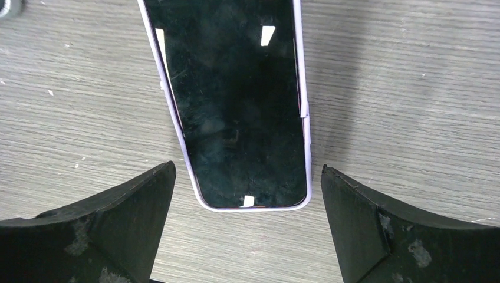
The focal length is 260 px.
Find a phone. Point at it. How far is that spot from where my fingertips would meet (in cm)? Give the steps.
Where the fingertips would meet: at (246, 171), depth ≈ 14.9 cm
Phone: at (226, 42), depth ≈ 12.4 cm
Forward = object depth - fingertip depth = 12.4 - 14.9 = -2.5 cm
Right of the fingertips ≈ -0.9 cm
Down from the fingertips ≈ -6.5 cm
Straight-line distance = sqrt(forward^2 + right^2 + down^2) = sqrt((-2.5)^2 + (-0.9)^2 + (-6.5)^2) = 7.0 cm
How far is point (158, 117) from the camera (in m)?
0.16
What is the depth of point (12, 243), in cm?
5.0
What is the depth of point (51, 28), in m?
0.15
